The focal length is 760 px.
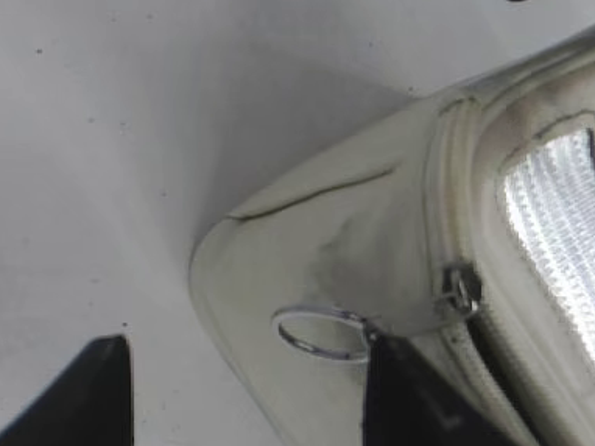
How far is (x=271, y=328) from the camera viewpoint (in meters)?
0.24

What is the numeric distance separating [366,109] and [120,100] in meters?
0.12

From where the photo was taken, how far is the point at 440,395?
0.10 metres

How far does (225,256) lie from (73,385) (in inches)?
6.69

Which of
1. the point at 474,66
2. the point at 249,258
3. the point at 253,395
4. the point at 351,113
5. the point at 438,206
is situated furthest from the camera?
the point at 474,66

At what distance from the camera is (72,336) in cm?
26.1

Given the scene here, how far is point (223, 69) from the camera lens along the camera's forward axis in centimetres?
31.5

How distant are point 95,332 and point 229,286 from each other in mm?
51

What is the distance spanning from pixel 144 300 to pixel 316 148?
10.5 cm

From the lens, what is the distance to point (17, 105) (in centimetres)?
26.5

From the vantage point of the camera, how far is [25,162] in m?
0.26

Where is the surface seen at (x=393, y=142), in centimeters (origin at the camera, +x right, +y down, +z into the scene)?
(2.7, -2.3, 22.2)

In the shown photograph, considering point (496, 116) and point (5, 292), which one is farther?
point (5, 292)

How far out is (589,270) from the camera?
0.640ft

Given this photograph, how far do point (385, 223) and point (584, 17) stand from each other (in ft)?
1.05

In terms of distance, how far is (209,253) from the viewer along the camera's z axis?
0.28m

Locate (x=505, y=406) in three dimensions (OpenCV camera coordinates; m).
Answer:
(0.046, 0.040, 0.178)

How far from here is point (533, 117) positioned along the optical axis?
192 mm

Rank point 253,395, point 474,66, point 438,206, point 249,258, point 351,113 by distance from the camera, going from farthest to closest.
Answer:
point 474,66 > point 351,113 > point 253,395 > point 249,258 > point 438,206

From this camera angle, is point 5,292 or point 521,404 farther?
point 5,292

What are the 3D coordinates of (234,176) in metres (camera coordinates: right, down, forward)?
(-0.025, -0.019, 0.308)

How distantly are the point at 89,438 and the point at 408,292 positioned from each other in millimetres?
105

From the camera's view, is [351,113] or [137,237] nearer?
[137,237]
